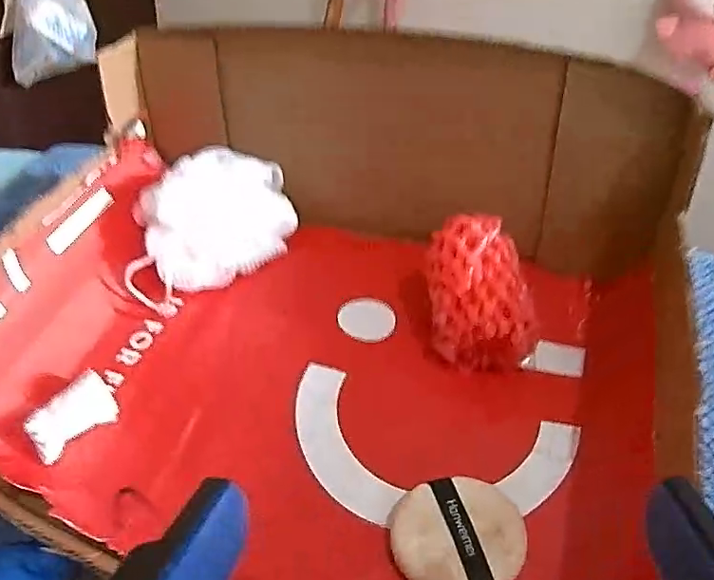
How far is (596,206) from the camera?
30.8 centimetres

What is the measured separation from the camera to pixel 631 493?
0.685 ft

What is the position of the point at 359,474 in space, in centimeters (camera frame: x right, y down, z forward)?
(0.0, 8.0, 24.5)

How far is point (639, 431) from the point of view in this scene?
0.229 m

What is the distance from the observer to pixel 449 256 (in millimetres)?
282

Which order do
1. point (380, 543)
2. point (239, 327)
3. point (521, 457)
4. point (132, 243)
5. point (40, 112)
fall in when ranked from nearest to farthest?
point (380, 543) < point (521, 457) < point (239, 327) < point (132, 243) < point (40, 112)

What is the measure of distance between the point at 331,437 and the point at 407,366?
57mm

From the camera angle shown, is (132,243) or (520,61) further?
(132,243)

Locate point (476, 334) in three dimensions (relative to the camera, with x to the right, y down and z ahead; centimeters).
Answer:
(5.6, 2.1, 26.9)

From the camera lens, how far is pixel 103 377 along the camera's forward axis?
29.5 cm

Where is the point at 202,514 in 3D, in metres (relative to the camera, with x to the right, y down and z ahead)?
(-0.028, 0.038, 0.094)

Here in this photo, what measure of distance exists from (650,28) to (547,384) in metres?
1.047

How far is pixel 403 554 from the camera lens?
0.206 metres

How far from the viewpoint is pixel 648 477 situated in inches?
8.10

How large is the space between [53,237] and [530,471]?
305 mm

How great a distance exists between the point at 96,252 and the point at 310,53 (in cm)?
17.8

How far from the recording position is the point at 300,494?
9.38 inches

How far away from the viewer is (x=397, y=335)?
1.022 ft

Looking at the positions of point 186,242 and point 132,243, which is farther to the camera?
point 132,243

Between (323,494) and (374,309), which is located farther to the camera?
(374,309)

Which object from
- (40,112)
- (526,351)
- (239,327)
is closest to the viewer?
(526,351)

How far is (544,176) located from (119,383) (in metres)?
0.260

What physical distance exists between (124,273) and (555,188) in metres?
0.264
